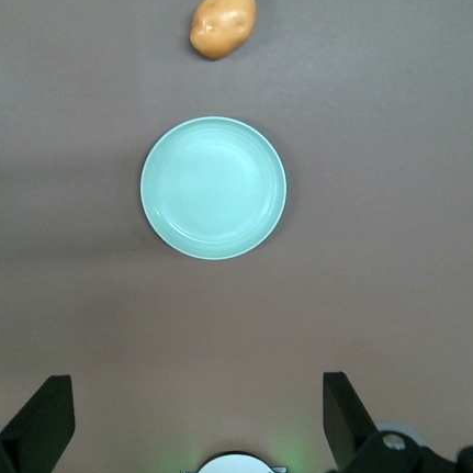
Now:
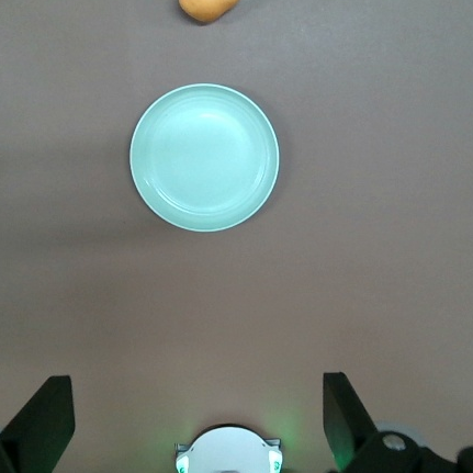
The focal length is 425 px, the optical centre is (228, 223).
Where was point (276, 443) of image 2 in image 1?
[282, 471]
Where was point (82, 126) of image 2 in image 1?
[95, 157]
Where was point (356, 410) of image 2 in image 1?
on the gripper
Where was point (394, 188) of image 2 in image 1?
[399, 216]
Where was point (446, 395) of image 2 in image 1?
[453, 422]
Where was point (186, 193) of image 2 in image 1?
[194, 222]
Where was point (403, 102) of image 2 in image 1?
[406, 134]
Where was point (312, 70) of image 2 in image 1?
[318, 104]
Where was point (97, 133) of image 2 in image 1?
[109, 163]
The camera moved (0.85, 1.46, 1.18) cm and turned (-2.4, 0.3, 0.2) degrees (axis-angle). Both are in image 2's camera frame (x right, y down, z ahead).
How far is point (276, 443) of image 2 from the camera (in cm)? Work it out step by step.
Match in image 1: (282, 471)
Lens distortion: small
Without the rotation = (282, 471) rotated by (2.4, -0.3, -0.2) degrees = (279, 447)
Disparity in y = 447 - 443 = 4 px, too small to triangulate
Depth by eye: about 73.6 cm
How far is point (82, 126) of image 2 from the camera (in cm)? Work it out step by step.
Match in image 1: (95, 157)
Lens distortion: small
Without the rotation = (95, 157) rotated by (2.4, -0.3, -0.2) degrees = (91, 139)
Disparity in y = 139 - 126 = 13 px
Pixels from centre = 139 - 223 = -84 px
Depth = (focal length * move down - pixels from centre * move ahead) / disparity = (425 * 1.46 - (-84) * 1.18) / 13 = (620.5 - (-99.12)) / 13 = 719.62 / 13 = 55.4 cm
